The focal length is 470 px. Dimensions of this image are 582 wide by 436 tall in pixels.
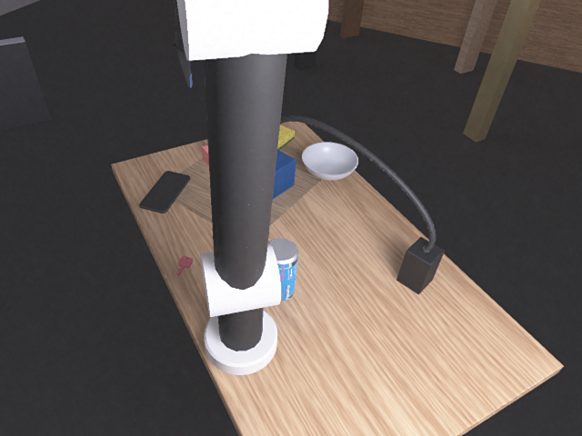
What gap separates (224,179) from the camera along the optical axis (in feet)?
1.712

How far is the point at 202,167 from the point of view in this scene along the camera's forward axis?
4.128 feet

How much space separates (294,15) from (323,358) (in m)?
0.650

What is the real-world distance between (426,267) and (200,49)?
0.691 m

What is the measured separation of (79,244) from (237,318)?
5.032ft

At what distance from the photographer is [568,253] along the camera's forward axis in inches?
85.84

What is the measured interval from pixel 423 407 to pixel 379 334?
0.495 feet

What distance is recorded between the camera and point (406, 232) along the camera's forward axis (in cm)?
112.1

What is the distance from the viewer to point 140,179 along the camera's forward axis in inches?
47.54

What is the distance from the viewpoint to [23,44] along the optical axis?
2.419 m

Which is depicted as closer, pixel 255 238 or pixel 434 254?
pixel 255 238

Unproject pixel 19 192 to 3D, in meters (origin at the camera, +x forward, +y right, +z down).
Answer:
(2.264, -1.331, -0.127)

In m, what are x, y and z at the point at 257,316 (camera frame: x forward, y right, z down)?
(0.780, -0.055, 0.164)

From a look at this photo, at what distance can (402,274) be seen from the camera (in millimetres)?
988

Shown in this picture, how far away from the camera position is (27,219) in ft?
6.994

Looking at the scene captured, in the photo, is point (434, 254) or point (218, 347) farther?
point (434, 254)

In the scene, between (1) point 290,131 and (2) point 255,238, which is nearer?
(2) point 255,238
